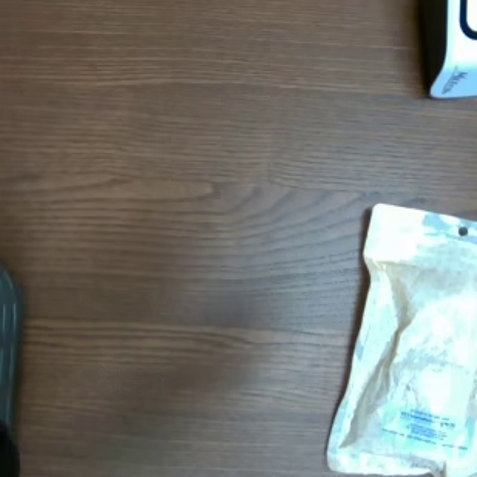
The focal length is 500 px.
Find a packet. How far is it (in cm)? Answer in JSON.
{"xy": [460, 272], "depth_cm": 41.9}
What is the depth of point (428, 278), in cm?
41.9
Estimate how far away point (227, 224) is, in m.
0.431
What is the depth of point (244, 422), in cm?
42.6
